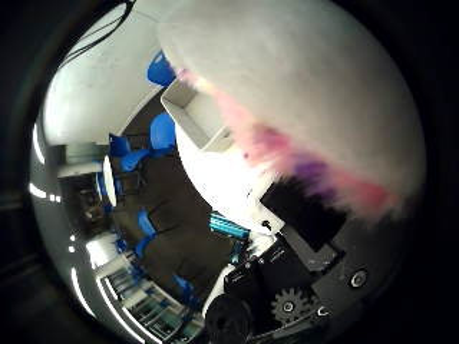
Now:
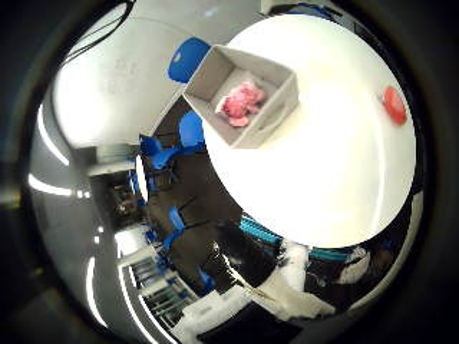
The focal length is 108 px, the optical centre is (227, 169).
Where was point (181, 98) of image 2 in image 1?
[154, 100]
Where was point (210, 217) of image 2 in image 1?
[180, 221]
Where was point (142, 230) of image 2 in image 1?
[112, 238]
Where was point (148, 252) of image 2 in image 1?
[121, 263]
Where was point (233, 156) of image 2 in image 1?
[202, 160]
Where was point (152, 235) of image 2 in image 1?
[123, 244]
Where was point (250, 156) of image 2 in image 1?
[217, 159]
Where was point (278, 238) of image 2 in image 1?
[246, 232]
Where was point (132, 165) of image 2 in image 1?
[99, 167]
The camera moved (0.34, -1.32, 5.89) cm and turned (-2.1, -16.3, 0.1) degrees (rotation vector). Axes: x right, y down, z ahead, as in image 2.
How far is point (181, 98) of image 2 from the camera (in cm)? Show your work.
In image 1: (154, 100)
Lens distortion: too large to triangulate
Depth by eye ≈ 203.1 cm
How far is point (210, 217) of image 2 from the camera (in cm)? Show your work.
In image 1: (180, 221)
Lens distortion: too large to triangulate
Depth by eye ≈ 188.0 cm
